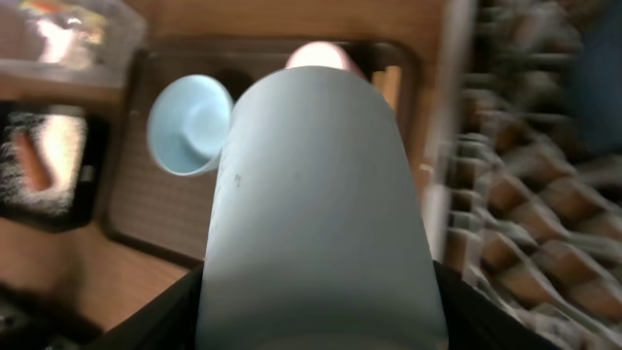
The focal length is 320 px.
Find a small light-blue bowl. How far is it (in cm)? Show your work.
Position in the image: (192, 106)
Opposite edges: (178, 175), (198, 75)
Apparent size = √((198 − 178)² + (175 − 75)²) = 102 px
Actual size ≈ 12.2 cm
Depth = focal length × actual size ÷ apparent size = 320 × 12.2 ÷ 102 = 38.3 cm
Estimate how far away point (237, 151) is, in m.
0.090
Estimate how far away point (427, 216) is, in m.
0.261
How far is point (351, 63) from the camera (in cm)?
29.4
